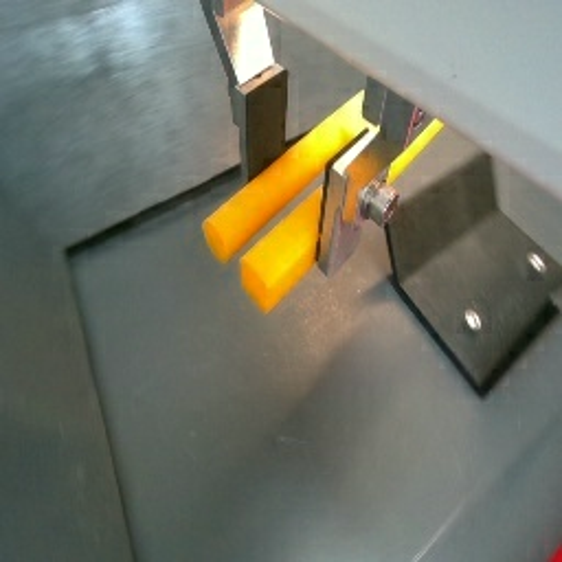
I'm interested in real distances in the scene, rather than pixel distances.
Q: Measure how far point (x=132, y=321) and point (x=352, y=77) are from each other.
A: 27.9 centimetres
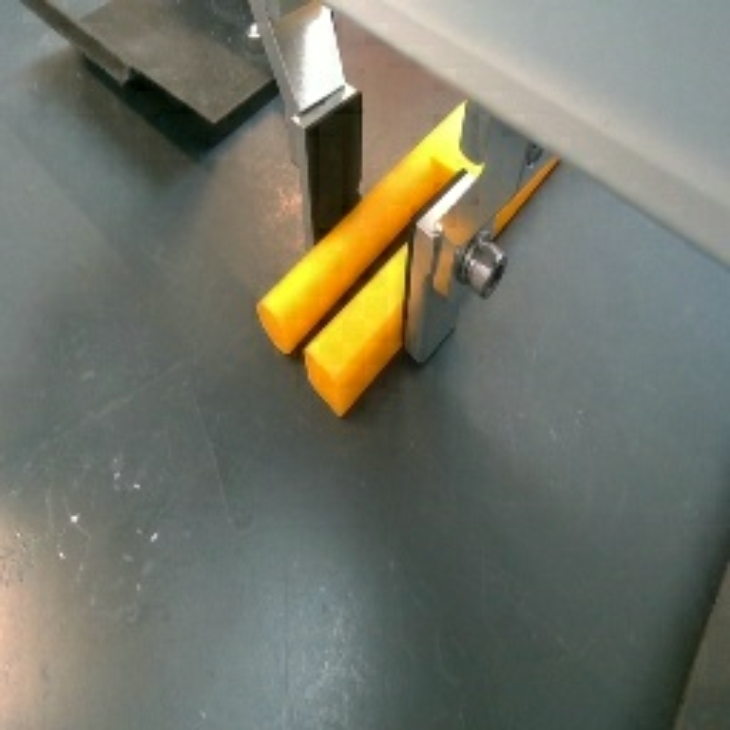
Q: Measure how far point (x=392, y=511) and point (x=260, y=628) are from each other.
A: 4.0 centimetres
